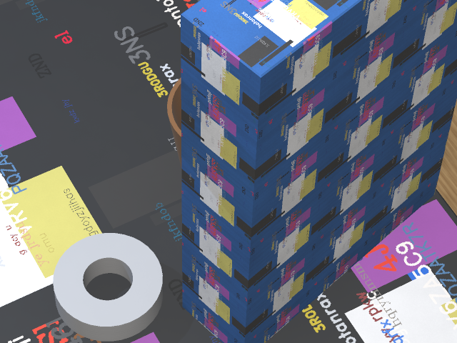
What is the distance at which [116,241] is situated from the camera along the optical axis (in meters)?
0.99

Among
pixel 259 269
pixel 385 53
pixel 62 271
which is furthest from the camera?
pixel 62 271

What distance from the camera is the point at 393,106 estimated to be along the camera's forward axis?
88.5 cm

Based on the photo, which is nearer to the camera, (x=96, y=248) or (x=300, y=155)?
(x=300, y=155)

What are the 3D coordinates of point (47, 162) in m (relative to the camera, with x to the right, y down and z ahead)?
(-0.125, -0.006, 1.053)

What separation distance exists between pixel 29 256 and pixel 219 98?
0.28 m

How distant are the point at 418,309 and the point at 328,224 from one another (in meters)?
0.11

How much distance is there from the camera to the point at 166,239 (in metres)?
1.02

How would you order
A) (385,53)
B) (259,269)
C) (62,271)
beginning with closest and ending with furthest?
(385,53) → (259,269) → (62,271)

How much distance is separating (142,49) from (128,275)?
0.20 meters

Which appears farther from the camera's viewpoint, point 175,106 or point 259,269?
point 175,106

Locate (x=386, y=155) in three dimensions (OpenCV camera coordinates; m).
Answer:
(0.096, -0.010, 0.927)

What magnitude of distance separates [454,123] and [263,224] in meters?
1.20

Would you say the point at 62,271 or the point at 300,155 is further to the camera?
the point at 62,271

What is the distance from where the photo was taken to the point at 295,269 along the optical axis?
3.059ft

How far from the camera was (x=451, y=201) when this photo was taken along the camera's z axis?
6.379 feet

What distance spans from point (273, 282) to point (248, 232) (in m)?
0.08

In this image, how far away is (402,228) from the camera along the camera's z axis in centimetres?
102.8

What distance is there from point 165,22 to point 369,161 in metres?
0.28

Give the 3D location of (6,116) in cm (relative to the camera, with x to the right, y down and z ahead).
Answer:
(-15.6, -3.9, 107.6)

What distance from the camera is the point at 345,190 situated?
0.91m

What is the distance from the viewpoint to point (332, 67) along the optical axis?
788 millimetres

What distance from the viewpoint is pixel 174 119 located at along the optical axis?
3.253 ft
